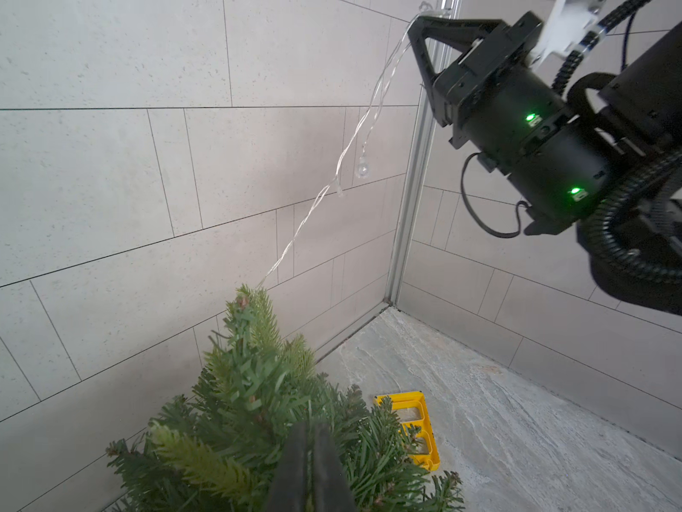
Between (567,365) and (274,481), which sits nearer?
(274,481)

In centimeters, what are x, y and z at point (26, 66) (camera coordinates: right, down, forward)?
(-25.1, -14.2, 20.6)

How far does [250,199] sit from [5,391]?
327mm

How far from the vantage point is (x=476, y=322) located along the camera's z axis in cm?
73.6

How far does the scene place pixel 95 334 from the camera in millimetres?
299

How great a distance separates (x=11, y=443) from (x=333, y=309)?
1.684 ft

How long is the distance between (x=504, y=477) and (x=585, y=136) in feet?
1.500

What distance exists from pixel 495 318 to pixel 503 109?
56.3cm

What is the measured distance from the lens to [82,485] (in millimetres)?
329

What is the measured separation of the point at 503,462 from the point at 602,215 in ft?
1.371

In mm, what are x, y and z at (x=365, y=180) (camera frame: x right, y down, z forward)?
(43, -137, 572)

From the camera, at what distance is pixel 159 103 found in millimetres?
279

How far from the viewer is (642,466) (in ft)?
1.633

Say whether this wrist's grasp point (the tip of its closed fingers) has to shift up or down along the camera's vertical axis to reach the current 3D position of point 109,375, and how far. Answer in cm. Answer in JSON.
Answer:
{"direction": "down", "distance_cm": 8.6}

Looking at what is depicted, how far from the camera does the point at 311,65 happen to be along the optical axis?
1.304ft

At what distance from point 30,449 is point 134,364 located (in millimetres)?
125

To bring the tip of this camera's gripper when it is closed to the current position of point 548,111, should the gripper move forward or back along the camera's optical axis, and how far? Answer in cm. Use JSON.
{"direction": "forward", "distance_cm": 14.5}

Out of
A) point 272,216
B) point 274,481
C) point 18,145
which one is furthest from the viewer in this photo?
point 272,216

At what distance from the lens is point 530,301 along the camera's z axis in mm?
648

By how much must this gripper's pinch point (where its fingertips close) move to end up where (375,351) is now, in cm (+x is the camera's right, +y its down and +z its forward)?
(8.2, 14.5, 54.0)

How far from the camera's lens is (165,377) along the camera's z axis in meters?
0.388

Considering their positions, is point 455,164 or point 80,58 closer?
point 80,58

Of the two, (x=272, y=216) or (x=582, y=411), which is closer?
(x=272, y=216)

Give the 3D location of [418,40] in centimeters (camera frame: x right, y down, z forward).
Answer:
(7.1, -18.9, 28.6)

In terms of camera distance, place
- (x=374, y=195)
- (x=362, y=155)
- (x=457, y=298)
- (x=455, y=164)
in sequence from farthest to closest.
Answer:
(x=457, y=298), (x=455, y=164), (x=374, y=195), (x=362, y=155)

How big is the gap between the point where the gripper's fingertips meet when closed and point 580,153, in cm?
25.8

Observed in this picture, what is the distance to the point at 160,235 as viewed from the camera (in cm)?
32.1
